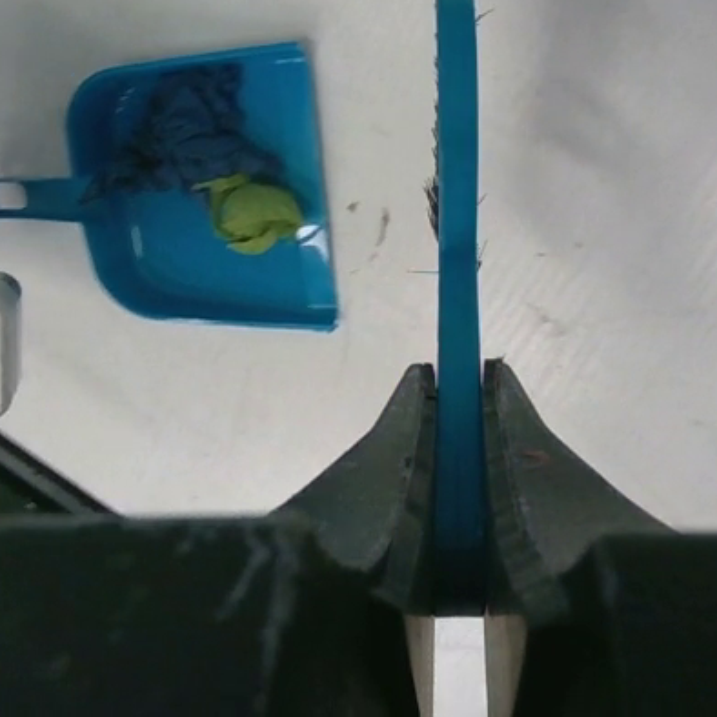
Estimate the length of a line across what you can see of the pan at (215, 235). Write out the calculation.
True span ≈ 12.0 cm
Edge pixels: (130, 64), (157, 320)
Span in the image = √((157 - 130)² + (320 - 64)²) = 257 px
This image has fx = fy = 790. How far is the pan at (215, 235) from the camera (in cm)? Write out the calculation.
Distance = focal length · true span / span in the image = 790 · 12.0 / 257 = 36.9 cm
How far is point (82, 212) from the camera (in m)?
0.374
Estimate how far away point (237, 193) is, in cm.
34.5
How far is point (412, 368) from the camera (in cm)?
13.6
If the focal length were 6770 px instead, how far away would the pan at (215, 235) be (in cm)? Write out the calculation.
Distance = focal length · true span / span in the image = 6770 · 12.0 / 257 = 316.1 cm
